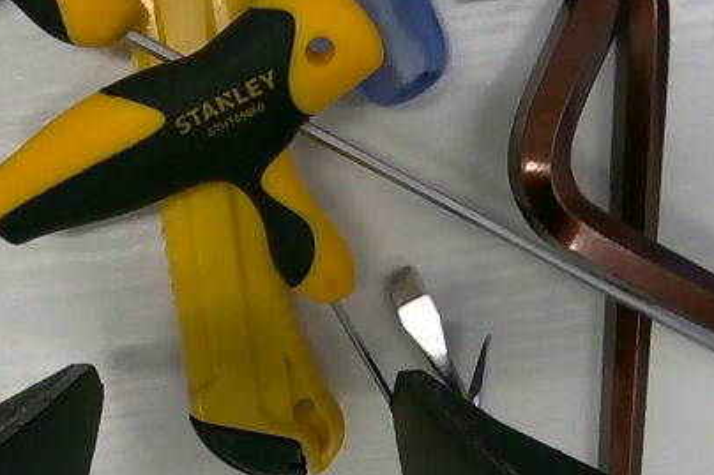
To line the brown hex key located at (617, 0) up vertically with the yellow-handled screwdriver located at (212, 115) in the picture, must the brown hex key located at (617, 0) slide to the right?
no

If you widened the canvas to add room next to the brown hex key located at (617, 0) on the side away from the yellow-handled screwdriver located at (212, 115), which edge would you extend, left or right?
right

